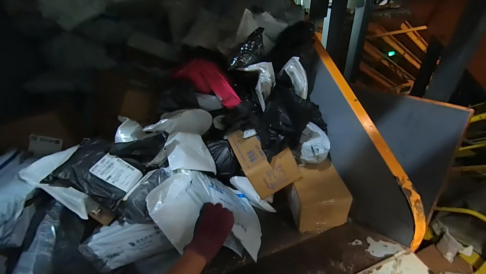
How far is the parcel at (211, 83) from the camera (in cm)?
62.2
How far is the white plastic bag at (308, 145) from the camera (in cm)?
68.9
